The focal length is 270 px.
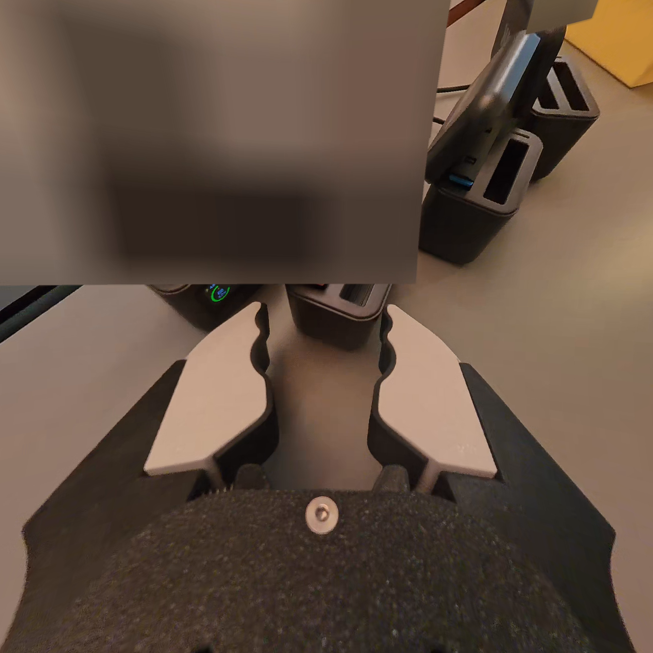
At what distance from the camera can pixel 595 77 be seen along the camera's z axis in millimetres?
280

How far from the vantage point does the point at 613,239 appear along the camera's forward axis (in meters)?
0.202

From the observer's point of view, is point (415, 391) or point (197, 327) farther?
point (197, 327)

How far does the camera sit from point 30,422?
14.6cm

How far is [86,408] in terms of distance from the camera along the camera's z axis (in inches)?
5.88

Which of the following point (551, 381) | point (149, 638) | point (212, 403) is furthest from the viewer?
point (551, 381)

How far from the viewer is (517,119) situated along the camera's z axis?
183 mm

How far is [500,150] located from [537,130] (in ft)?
0.175

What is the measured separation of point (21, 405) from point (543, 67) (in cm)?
34.5

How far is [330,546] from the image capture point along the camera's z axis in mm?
45

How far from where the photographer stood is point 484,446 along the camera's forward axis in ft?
0.216

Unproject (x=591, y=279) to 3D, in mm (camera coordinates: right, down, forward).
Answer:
(183, -32, 189)

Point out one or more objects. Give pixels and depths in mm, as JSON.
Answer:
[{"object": "black open-slotted charger", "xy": [335, 318], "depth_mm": 124}]

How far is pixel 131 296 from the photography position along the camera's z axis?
17.6 centimetres

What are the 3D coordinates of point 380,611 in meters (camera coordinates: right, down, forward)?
(0.008, 0.041, 0.039)

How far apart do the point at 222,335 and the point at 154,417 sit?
0.123 feet

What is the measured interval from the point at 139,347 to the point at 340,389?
0.401 feet

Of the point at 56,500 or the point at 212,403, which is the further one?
the point at 212,403
